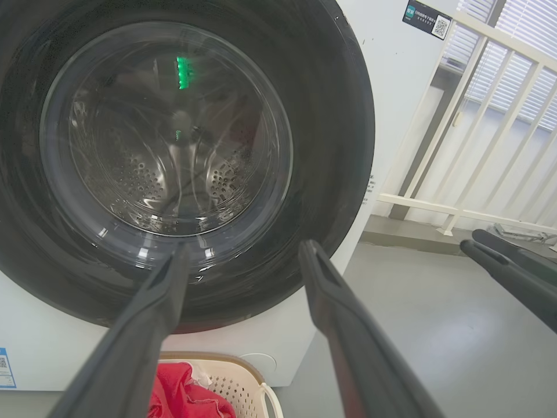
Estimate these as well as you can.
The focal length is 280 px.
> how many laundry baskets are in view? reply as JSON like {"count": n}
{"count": 1}
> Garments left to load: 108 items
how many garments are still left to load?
There are 108 items left to load.
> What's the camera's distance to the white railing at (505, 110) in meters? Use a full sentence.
Seen from the camera, the white railing at (505, 110) lies at a depth of 1.7 m.
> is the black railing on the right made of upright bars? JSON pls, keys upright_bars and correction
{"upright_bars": true, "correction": "the railing is white, not black"}
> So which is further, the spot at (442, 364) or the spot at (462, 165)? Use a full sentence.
In this photo, of the spot at (442, 364) and the spot at (462, 165), the more distant one is the spot at (462, 165).
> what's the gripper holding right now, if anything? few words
nothing, fingers are empty
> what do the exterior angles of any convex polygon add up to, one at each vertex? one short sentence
They add up to 360 degrees.
